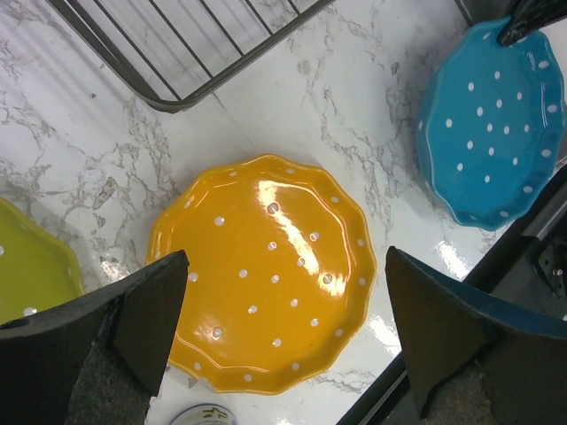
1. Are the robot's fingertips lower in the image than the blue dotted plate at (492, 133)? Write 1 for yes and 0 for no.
1
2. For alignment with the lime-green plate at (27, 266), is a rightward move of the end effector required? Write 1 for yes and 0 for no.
0
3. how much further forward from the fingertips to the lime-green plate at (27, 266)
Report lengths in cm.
4 cm
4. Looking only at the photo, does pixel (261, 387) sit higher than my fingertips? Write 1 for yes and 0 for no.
0
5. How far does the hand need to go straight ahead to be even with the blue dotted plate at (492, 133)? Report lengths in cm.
20 cm
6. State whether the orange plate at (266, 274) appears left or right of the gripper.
Left
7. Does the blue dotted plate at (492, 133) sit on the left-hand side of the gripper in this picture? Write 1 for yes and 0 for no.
0
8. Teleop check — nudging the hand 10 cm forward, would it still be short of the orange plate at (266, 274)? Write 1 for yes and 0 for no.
0
